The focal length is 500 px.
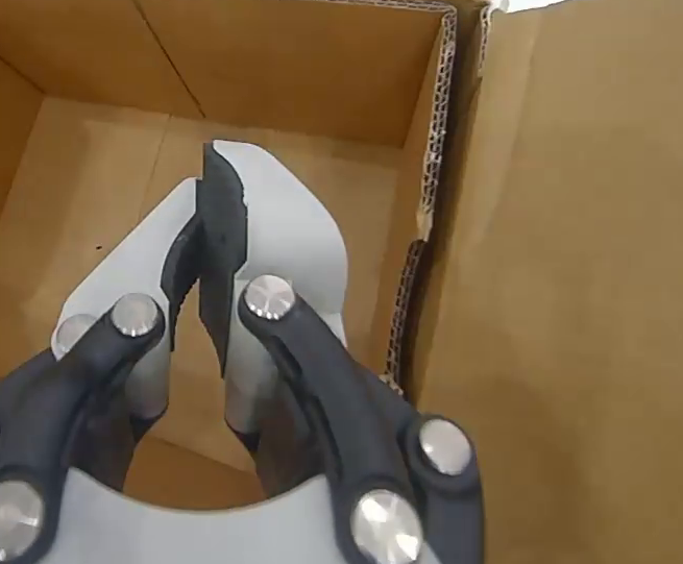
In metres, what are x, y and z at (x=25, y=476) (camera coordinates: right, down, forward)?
(-0.039, 0.025, 0.059)

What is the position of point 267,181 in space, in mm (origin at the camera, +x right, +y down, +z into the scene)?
(-16, -21, 105)

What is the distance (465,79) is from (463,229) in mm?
59

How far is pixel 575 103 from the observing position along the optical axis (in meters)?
0.157

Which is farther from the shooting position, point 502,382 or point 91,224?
point 91,224

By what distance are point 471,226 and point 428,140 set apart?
37 millimetres

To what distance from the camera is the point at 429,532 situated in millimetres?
72

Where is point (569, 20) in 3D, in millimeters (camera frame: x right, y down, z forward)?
(72, -81, 160)

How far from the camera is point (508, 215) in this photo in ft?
0.553

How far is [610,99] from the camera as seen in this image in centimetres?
15.1

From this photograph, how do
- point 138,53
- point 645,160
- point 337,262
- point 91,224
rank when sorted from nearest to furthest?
point 337,262 → point 645,160 → point 138,53 → point 91,224

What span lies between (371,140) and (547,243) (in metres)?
0.196

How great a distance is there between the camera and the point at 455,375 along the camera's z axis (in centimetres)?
17.4

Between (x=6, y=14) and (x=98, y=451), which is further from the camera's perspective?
(x=6, y=14)

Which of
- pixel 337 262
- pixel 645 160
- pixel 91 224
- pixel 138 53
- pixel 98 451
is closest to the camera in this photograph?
pixel 98 451

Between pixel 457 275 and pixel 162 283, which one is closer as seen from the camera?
pixel 162 283

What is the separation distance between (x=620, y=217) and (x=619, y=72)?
0.042 metres

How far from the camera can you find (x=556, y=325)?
15.6cm

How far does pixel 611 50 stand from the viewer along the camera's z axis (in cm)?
15.1

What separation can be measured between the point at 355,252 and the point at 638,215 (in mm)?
207

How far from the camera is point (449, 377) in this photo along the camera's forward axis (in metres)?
0.175

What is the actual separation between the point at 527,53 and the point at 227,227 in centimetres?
12.4

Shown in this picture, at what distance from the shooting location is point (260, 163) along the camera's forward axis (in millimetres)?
110
